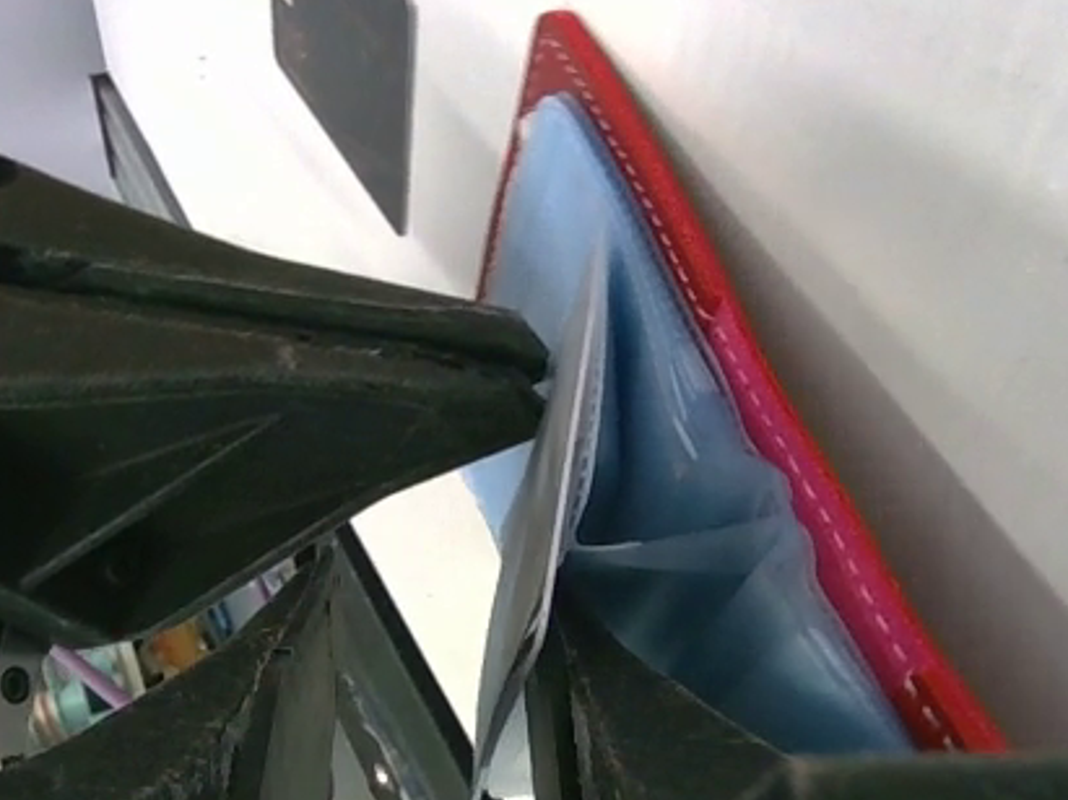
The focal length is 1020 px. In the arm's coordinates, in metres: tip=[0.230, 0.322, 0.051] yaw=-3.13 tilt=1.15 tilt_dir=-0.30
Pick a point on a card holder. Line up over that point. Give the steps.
Card holder: pixel (721, 551)
Where the gripper would land: (642, 514)
Gap right in the image ~ 0.033 m
Gap up in the image ~ 0.023 m, after correcting for the viewing angle (in raw pixels, the point is below the landing spot)
Image right, in the arm's axes = (cos(yaw), sin(yaw)) = (cos(-3.13), sin(-3.13)) = (-1.000, -0.012)
Image up, in the arm's axes = (-sin(yaw), cos(yaw)) = (0.012, -1.000)
Move = gap right * image right + gap up * image up = 0.033 * (-1.000, -0.012) + 0.023 * (0.012, -1.000) = (-0.033, -0.023) m
New position = tip + move = (0.230, 0.322) + (-0.033, -0.023) = (0.197, 0.299) m
Distance to move = sqrt((-0.033)**2 + (-0.023)**2) = 0.040 m
Already lined up (within 0.02 m)? 0.040 >= 0.02, so no
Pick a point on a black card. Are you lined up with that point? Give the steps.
Black card: pixel (341, 14)
Where the gripper would land: (642, 514)
Gap right in the image ~ -0.118 m
Gap up in the image ~ 0.055 m
Image right, in the arm's axes = (cos(yaw), sin(yaw)) = (cos(-3.13), sin(-3.13)) = (-1.000, -0.012)
Image up, in the arm's axes = (-sin(yaw), cos(yaw)) = (0.012, -1.000)
Move = gap right * image right + gap up * image up = -0.118 * (-1.000, -0.012) + 0.055 * (0.012, -1.000) = (0.119, -0.054) m
New position = tip + move = (0.230, 0.322) + (0.119, -0.054) = (0.349, 0.268) m
Distance to move = sqrt(0.119**2 + (-0.054)**2) = 0.131 m
Lined up (within 0.02 m)? 0.131 >= 0.02, so no
